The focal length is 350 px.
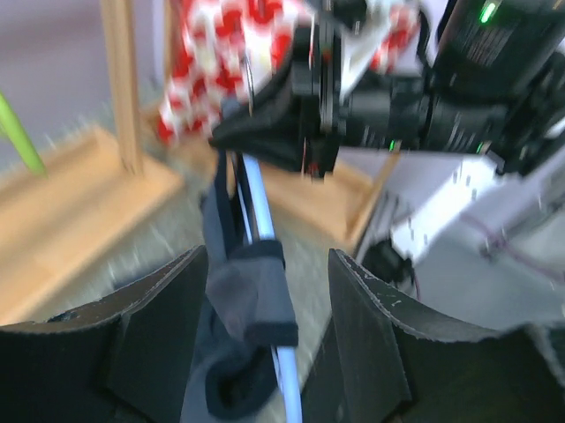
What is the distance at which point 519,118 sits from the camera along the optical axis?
0.24 metres

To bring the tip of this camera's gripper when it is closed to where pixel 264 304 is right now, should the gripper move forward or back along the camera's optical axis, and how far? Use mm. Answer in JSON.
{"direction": "forward", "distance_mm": 93}

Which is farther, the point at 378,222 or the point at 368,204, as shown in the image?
the point at 378,222

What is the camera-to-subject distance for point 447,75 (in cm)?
19.9

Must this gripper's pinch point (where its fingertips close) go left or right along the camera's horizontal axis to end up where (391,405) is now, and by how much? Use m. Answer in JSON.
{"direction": "right", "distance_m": 0.029}

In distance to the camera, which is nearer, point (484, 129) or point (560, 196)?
point (484, 129)

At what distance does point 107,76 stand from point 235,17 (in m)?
0.48

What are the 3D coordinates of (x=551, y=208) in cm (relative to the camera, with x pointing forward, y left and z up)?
(73.7, -58.3, 1.1)

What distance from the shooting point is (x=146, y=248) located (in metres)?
0.64

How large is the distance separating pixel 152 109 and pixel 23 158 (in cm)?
63.0

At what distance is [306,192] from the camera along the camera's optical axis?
2.732 feet

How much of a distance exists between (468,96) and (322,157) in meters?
0.10

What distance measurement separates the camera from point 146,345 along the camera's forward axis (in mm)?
84

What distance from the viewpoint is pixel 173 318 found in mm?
105

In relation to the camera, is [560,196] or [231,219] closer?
[231,219]

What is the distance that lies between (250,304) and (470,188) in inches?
15.66

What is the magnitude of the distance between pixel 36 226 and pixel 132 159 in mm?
208

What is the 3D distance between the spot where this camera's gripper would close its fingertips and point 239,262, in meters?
0.12

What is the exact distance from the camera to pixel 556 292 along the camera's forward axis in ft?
2.75

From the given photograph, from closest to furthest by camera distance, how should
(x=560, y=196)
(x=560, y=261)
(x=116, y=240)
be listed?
(x=116, y=240)
(x=560, y=196)
(x=560, y=261)

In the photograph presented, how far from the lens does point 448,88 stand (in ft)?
0.67

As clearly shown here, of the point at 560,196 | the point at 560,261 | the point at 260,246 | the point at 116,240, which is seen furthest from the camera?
the point at 560,261

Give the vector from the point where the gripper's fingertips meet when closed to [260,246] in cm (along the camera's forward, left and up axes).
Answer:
(10.3, 0.9, -0.6)

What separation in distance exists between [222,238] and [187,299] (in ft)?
0.60

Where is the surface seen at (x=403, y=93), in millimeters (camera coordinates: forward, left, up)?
(217, -77, 76)

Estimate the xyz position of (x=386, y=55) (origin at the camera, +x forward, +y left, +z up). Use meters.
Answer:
(0.623, -0.190, 0.289)

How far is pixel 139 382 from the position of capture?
0.08 metres
